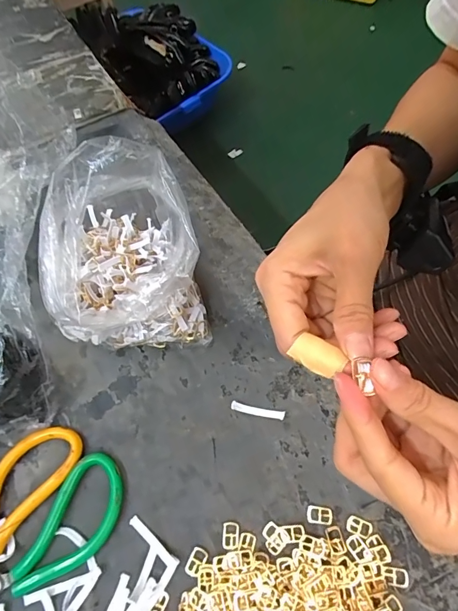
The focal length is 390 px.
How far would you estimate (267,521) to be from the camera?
0.299 meters

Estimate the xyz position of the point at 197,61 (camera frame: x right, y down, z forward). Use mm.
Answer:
(-107, -826, 1319)

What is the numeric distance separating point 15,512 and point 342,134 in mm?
1645

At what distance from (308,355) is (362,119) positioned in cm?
162.9

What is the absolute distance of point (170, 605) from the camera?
277 millimetres

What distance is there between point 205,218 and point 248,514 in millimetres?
281

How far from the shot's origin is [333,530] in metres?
0.293

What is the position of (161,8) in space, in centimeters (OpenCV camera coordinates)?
(-22.8, -100.7, 132.0)

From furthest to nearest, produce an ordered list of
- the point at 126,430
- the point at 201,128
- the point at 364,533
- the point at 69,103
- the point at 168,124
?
the point at 201,128 → the point at 168,124 → the point at 69,103 → the point at 126,430 → the point at 364,533

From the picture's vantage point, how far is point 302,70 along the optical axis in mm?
1575

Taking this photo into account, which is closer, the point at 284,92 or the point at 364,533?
the point at 364,533

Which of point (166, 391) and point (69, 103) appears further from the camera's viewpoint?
point (69, 103)

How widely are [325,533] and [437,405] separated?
176 millimetres

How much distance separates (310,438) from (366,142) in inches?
9.02

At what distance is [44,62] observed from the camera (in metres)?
0.505

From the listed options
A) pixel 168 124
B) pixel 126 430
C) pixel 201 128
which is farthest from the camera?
pixel 201 128

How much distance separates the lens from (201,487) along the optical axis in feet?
1.020

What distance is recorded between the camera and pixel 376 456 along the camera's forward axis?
0.566 ft

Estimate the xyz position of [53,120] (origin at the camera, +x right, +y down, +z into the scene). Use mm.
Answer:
(-158, -167, 352)

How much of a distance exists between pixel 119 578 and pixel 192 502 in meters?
0.071

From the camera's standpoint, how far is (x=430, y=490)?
17.2 centimetres

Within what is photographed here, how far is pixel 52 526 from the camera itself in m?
0.297

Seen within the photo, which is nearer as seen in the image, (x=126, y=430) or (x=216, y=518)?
(x=216, y=518)
